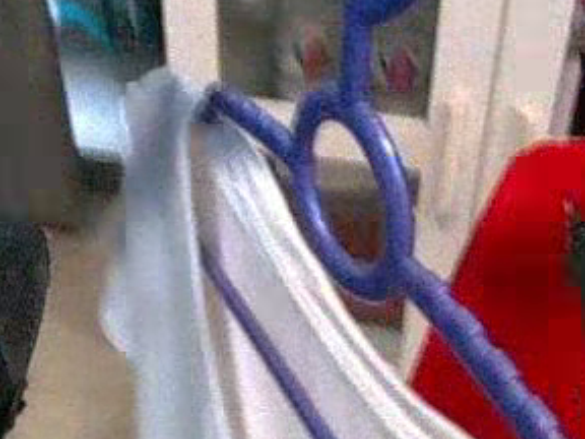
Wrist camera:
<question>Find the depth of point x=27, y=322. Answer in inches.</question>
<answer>3.8 in.</answer>
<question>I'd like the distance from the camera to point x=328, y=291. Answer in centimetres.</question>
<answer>23.8 cm.</answer>
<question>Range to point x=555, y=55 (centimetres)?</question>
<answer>82.2 cm.</answer>
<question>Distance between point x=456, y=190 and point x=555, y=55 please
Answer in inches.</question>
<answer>7.1 in.</answer>
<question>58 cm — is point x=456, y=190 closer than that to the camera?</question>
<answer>No.</answer>
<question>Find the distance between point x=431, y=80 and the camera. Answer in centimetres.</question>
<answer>87.2 cm.</answer>
